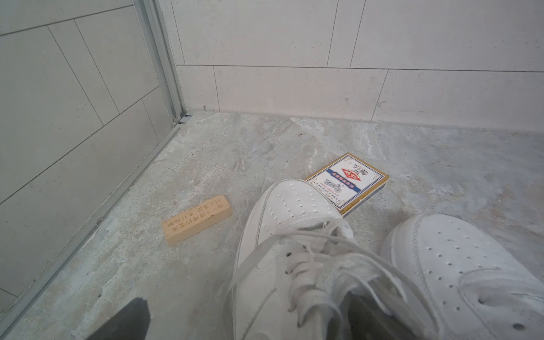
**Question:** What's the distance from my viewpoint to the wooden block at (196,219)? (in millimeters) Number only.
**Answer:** 219

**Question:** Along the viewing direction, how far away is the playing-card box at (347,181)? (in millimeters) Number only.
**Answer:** 264

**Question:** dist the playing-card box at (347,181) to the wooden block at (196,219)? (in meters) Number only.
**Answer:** 0.178

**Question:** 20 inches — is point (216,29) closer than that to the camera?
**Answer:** Yep.

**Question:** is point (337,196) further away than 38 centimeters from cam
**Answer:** Nope.

